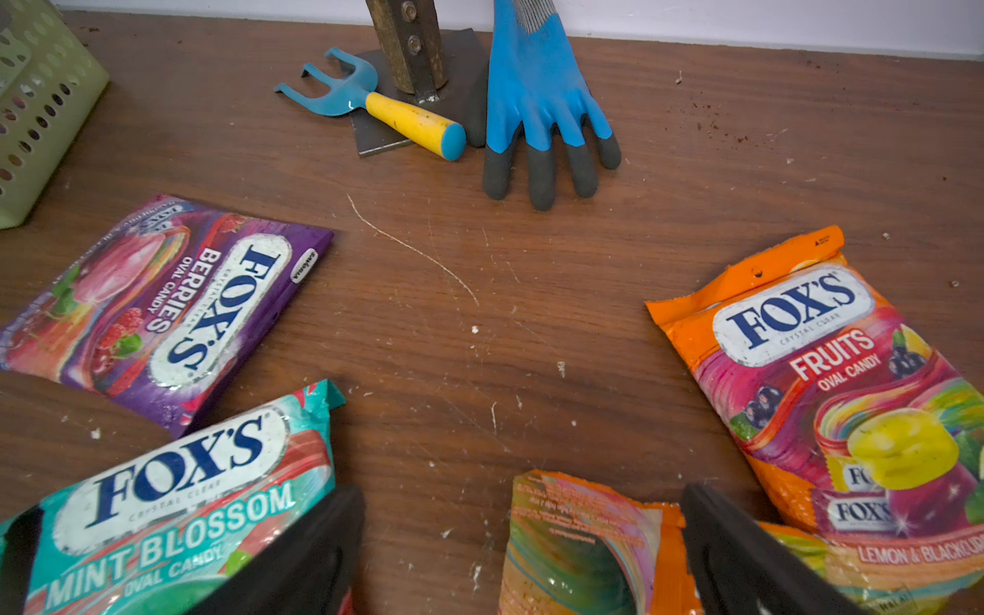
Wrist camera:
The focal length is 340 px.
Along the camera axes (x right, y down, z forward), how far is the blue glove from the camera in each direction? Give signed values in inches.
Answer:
(1.1, -6.3, 11.2)
